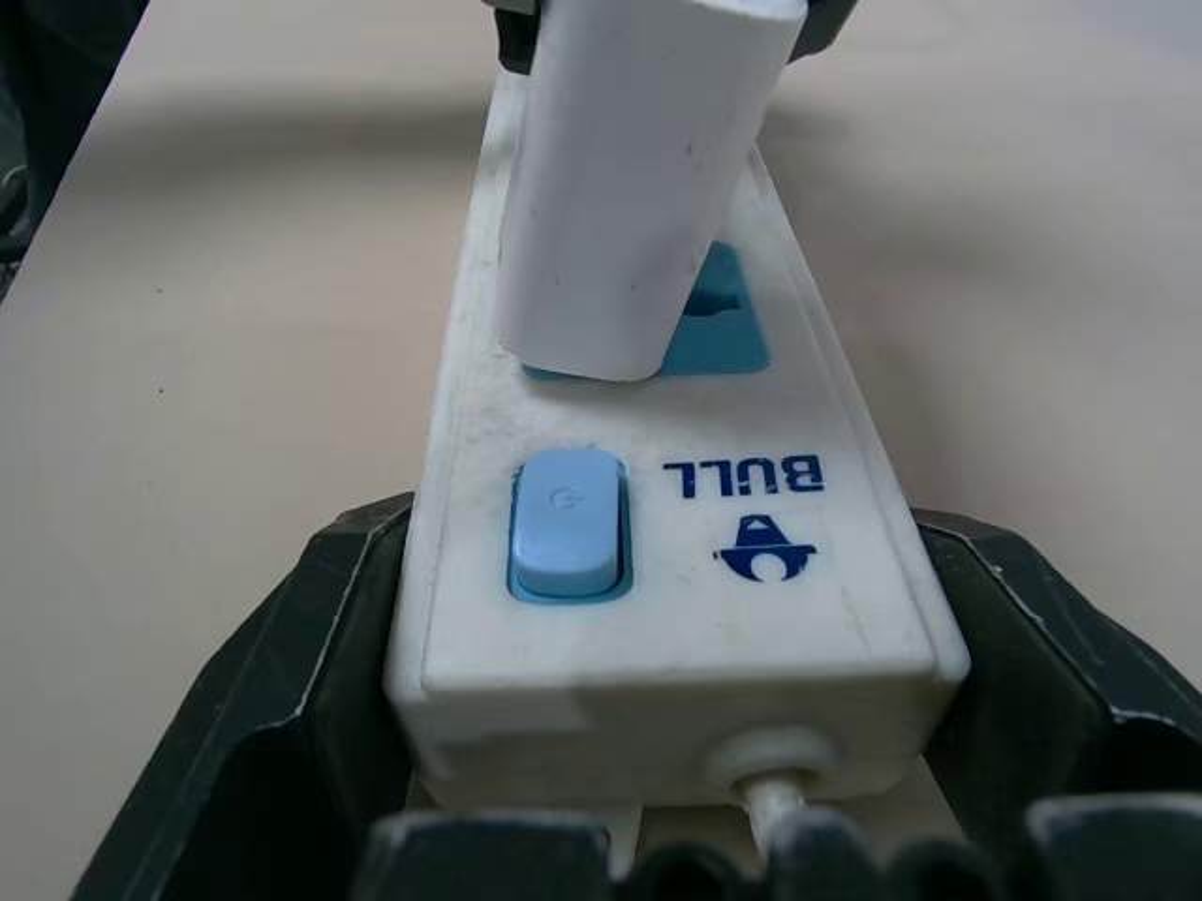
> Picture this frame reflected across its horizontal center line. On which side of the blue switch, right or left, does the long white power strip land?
Right
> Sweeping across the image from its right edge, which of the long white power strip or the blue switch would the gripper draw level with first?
The long white power strip
